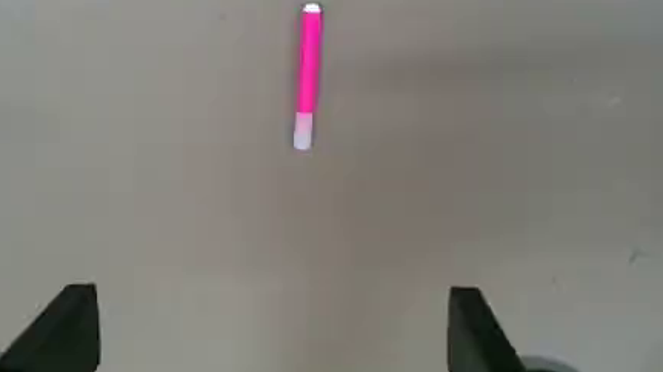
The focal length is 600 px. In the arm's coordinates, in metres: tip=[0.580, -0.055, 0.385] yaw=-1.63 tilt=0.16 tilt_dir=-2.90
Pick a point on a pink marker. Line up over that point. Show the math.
Pink marker: at (311, 33)
Where the gripper would land: (285, 39)
Gap right in the image ≈ 0.023 m
Gap up in the image ≈ 0.006 m
Image right, in the arm's axes = (cos(yaw), sin(yaw)) = (cos(-1.63), sin(-1.63)) = (-0.059, -0.998)
Image up, in the arm's axes = (-sin(yaw), cos(yaw)) = (0.998, -0.059)
Move = gap right · image right + gap up · image up = 0.023 · (-0.059, -0.998) + 0.006 · (0.998, -0.059) = (0.005, -0.023) m
Goal = tip + move = (0.580, -0.055) + (0.005, -0.023) = (0.585, -0.078) m
Distance to move = √(0.005² + (-0.023)²) = 0.024 m
Lined up already (within 0.02 m)? 0.024 ≥ 0.02, so no
